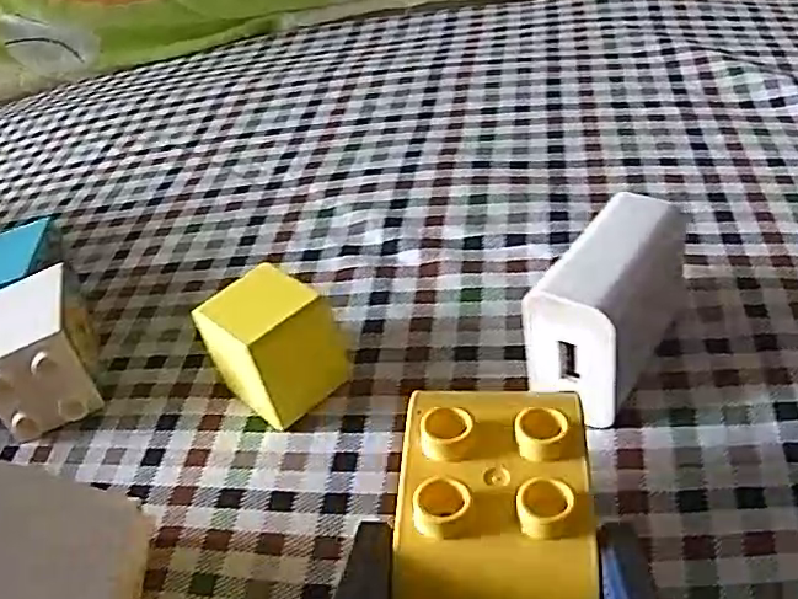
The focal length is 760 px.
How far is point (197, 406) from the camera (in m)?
0.201
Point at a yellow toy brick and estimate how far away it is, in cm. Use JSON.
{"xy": [494, 561], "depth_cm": 10.9}
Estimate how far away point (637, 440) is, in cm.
17.7
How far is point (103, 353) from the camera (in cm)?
22.2
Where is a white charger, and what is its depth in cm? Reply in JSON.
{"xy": [605, 303], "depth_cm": 15.9}
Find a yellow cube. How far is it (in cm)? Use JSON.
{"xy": [273, 358], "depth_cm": 17.9}
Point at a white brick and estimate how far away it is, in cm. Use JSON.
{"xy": [33, 352], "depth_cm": 18.2}
